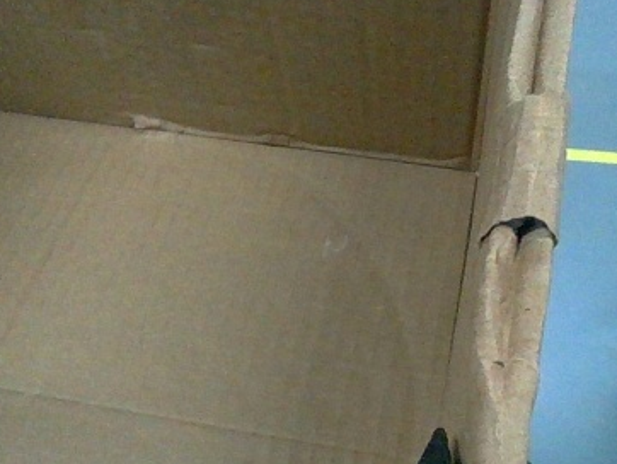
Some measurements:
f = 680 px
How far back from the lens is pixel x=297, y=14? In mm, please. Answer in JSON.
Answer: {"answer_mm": 281}
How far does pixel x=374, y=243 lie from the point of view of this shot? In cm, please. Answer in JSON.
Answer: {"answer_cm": 31}
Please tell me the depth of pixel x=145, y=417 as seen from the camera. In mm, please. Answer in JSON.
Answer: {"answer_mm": 275}
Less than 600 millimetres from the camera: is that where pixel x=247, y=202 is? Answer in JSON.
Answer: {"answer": true}
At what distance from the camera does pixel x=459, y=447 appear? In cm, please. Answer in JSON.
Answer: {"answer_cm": 9}
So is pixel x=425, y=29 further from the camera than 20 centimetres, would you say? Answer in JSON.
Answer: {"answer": true}
